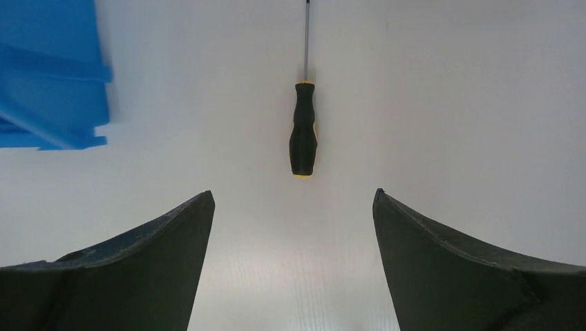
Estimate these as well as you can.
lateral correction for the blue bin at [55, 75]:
0.182 m to the left.
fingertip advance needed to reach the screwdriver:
0.100 m.
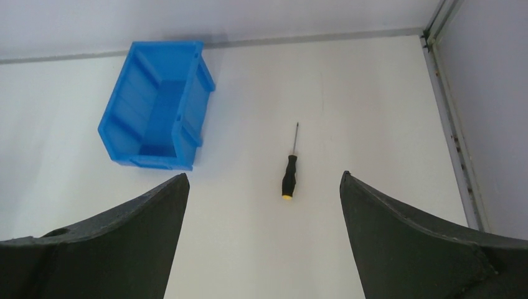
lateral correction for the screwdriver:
0.042 m to the right.
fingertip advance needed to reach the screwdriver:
0.177 m.
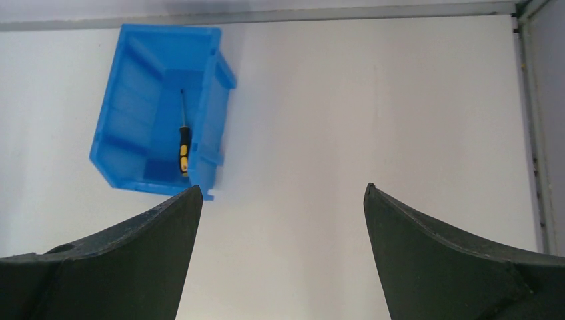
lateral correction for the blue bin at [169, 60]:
0.193 m to the left.
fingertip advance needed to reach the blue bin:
0.356 m.
